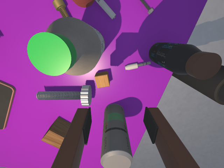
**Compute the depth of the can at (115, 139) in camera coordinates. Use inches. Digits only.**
7.0

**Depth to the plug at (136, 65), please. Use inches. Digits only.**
9.0

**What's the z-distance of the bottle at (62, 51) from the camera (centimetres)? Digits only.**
7.3

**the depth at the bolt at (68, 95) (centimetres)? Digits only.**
23.3

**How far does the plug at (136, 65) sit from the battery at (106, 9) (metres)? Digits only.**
0.121

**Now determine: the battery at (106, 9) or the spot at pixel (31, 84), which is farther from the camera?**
spot at pixel (31, 84)

